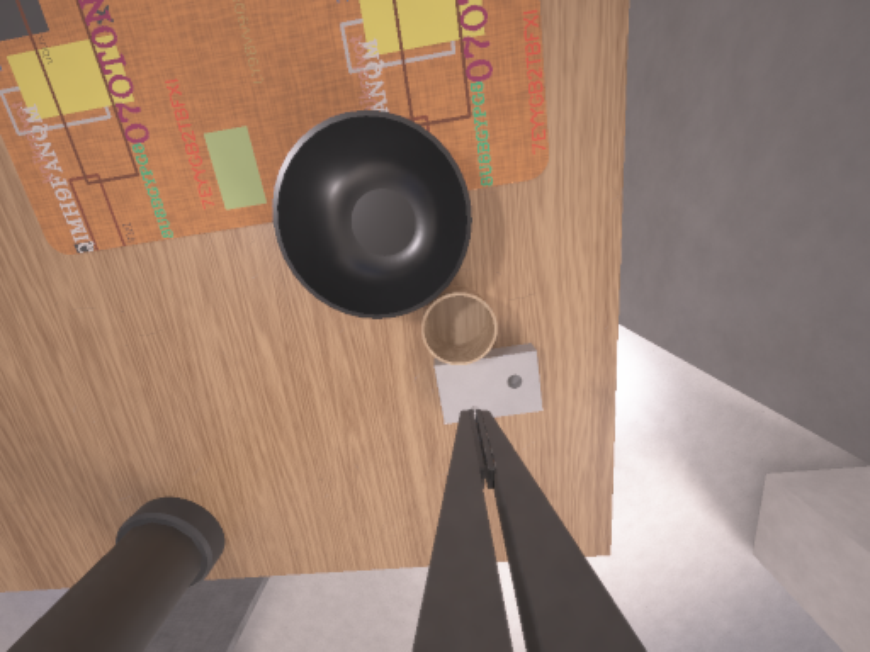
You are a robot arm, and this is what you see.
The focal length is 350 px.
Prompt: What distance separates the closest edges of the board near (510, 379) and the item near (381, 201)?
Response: 6 centimetres

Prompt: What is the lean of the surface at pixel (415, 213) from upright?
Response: 86 degrees

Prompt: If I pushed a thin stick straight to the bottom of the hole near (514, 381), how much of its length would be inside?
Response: 1 centimetre

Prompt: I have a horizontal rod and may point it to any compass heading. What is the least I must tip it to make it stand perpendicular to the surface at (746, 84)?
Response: 0 degrees

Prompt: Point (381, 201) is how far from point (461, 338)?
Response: 12 centimetres

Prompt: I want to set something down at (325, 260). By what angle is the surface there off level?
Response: 54 degrees

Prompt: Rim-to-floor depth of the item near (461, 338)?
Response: 4 centimetres

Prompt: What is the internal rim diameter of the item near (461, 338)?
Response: 5 centimetres

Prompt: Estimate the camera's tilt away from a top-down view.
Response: 16 degrees

